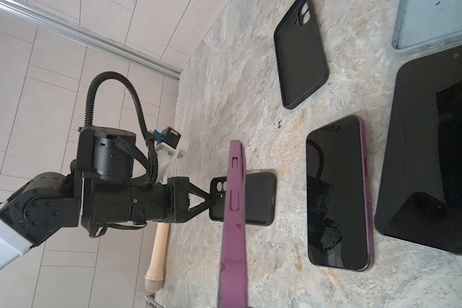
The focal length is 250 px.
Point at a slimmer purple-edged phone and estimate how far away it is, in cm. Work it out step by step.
Pixel: (337, 191)
Endpoints: (336, 121), (341, 268)
Span in pixels = √((341 − 336)² + (268 − 121)²) = 147 px
Physical span ≈ 14.5 cm
Depth = focal length × physical span / span in pixels = 250 × 14.5 / 147 = 24.7 cm
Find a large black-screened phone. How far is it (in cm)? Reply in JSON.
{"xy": [442, 144], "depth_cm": 19.2}
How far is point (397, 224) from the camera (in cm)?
21.0
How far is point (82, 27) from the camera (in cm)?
78.0
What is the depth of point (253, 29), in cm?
49.0
